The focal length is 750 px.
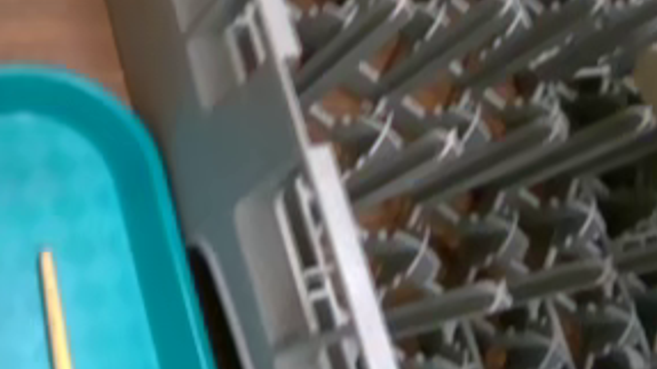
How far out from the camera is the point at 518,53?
1.179 ft

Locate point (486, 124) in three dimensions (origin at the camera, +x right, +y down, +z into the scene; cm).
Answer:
(7.8, -3.0, 39.6)

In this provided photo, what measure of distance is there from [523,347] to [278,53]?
19.1cm

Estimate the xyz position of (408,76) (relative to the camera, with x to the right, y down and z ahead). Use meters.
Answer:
(0.034, -0.047, 0.342)

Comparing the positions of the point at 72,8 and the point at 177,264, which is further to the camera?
the point at 72,8

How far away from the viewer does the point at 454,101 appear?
1.282 ft

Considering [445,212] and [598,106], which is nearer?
[445,212]

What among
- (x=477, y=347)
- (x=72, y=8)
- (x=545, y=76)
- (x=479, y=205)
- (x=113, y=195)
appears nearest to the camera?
(x=113, y=195)

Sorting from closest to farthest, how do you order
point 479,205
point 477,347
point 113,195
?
1. point 113,195
2. point 477,347
3. point 479,205

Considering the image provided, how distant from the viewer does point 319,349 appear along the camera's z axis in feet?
0.766

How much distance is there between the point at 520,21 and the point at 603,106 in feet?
0.208

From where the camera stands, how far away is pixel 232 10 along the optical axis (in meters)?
0.249

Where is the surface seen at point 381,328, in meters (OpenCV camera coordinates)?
(0.014, 0.040, 0.209)

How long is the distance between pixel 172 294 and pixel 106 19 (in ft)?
0.415

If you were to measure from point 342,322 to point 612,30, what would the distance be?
0.233 metres

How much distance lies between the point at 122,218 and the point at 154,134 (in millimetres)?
37

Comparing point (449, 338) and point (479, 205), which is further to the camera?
point (479, 205)

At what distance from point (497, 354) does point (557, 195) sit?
93 millimetres

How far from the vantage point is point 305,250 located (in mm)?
247

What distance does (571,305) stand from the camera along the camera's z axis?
1.209 feet

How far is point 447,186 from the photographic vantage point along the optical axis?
33.1 centimetres

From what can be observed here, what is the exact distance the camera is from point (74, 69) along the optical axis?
30.0 cm

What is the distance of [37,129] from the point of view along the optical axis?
0.913 ft
